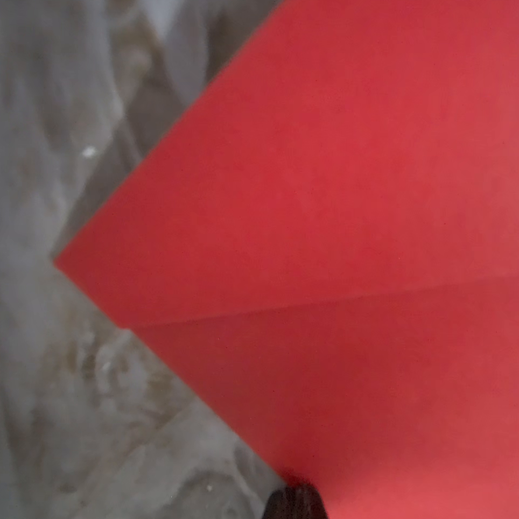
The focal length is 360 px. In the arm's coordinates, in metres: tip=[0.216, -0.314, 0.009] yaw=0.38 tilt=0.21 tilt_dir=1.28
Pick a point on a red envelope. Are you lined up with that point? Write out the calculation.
Red envelope: at (458, 245)
Spot straight below the gripper: (295, 507)
Error right in the picture ≈ 0.029 m
Error up in the picture ≈ 0.066 m
Picture right, in the arm's axes = (cos(yaw), sin(yaw)) = (cos(0.38), sin(0.38)) = (0.929, 0.371)
Picture up, in the arm's axes = (-sin(yaw), cos(yaw)) = (-0.371, 0.929)
Move = error right × picture right + error up × picture up = 0.029 × (0.929, 0.371) + 0.066 × (-0.371, 0.929) = (0.002, 0.072) m
Target = tip + move = (0.216, -0.314) + (0.002, 0.072) = (0.218, -0.242) m
Distance to move = √(0.002² + 0.072²) = 0.072 m
Lined up (within 0.02 m)? 0.072 ≥ 0.02, so no
